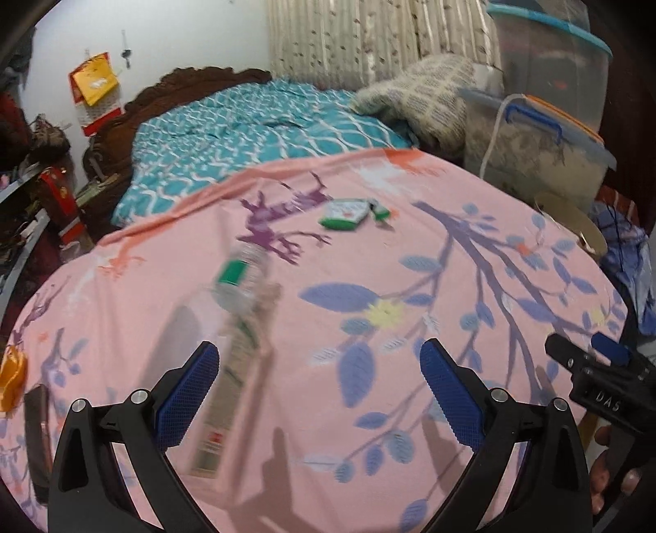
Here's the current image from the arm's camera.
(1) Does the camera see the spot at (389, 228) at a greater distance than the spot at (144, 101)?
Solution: no
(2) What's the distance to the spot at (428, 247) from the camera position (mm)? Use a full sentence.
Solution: The spot at (428, 247) lies at roughly 277 mm from the camera.
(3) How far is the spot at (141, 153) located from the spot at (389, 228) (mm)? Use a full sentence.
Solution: The actual distance between the spot at (141, 153) and the spot at (389, 228) is close to 1492 mm.
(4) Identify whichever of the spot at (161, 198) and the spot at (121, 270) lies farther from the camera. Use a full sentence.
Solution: Between the spot at (161, 198) and the spot at (121, 270), the more distant from the lens is the spot at (161, 198).
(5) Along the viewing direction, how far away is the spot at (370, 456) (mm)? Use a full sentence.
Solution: The spot at (370, 456) is at a depth of 133 mm.
